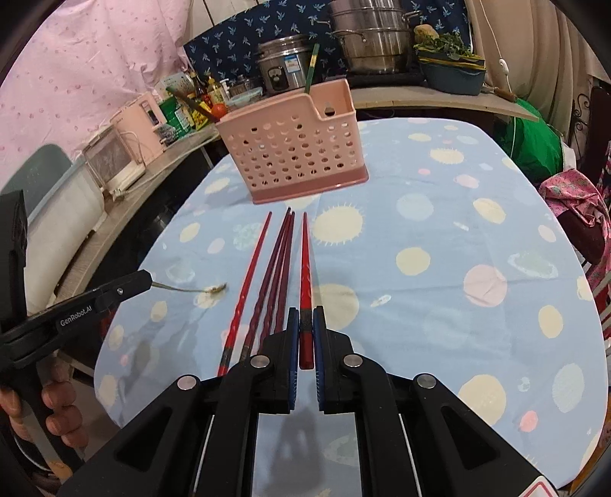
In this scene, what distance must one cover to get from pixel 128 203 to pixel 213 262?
35.7 centimetres

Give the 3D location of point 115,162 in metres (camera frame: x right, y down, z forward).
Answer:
(-0.643, -0.315, 0.549)

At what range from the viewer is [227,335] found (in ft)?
0.743

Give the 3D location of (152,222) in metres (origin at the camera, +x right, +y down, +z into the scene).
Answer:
(-0.472, -0.105, 0.607)

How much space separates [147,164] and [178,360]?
2.428 ft

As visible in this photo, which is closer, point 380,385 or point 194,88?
point 380,385

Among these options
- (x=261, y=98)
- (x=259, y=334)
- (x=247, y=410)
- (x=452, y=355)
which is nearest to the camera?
(x=247, y=410)

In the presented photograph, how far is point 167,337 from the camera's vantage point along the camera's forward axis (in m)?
0.243

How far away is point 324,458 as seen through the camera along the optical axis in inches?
5.06

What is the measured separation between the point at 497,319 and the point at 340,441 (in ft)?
0.539

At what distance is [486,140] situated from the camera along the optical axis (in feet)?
1.107

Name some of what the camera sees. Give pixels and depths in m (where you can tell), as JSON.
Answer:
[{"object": "pink perforated utensil holder", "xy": [292, 153], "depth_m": 0.296}, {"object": "thin dried stem", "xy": [215, 290], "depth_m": 0.271}, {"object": "vegetable basin", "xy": [451, 73]}]

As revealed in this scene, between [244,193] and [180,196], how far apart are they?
1.522 feet

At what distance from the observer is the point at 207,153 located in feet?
2.387

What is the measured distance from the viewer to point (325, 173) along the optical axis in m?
0.319

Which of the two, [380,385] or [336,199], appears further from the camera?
[336,199]

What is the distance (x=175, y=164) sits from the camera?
1.731ft

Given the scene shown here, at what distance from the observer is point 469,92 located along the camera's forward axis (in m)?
0.469
